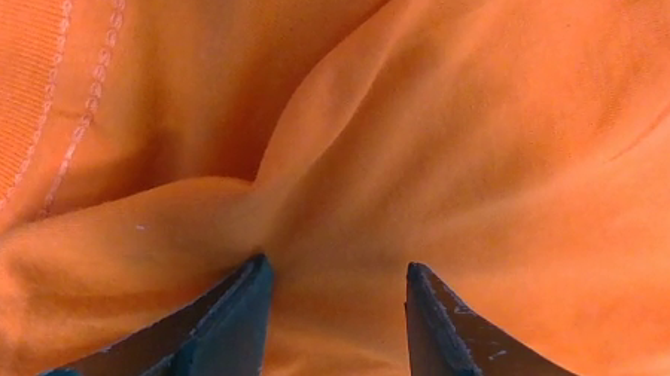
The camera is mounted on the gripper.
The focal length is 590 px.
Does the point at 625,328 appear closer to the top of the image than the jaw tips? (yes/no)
No
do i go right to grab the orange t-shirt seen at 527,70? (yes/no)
Yes
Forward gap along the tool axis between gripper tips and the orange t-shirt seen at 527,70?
Around 2.6 cm
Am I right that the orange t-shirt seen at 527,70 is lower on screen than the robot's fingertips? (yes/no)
No
